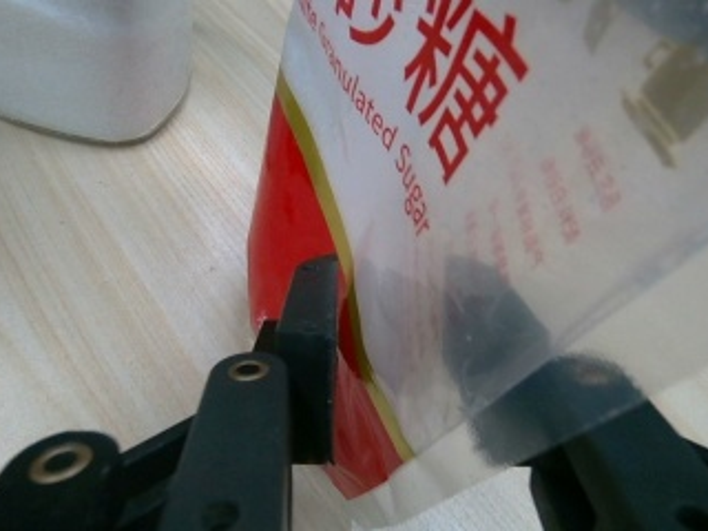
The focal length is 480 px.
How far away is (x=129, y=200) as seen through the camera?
6.80 inches

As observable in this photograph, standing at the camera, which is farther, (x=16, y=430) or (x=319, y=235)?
(x=16, y=430)

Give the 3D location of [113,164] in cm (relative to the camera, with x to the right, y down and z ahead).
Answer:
(-9.0, -3.8, 18.0)

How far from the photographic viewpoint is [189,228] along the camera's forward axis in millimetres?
172

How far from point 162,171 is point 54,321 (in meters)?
0.070

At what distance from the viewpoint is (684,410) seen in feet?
0.603

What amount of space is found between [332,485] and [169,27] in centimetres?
16.2

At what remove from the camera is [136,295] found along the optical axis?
152 mm

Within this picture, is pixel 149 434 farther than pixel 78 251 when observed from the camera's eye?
No

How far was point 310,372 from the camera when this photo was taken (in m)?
0.073

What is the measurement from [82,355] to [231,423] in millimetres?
101

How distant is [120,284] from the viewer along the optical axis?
6.02 inches

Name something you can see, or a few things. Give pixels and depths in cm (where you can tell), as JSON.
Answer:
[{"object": "white jar", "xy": [71, 56], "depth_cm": 15.5}, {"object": "sugar pouch", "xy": [459, 133]}]

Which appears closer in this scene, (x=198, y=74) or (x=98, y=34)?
(x=98, y=34)

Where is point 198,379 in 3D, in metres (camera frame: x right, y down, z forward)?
(-0.046, 0.034, 0.142)

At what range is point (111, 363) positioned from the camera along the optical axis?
13.8 cm

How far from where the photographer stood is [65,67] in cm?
15.8

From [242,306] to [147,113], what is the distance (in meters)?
0.085
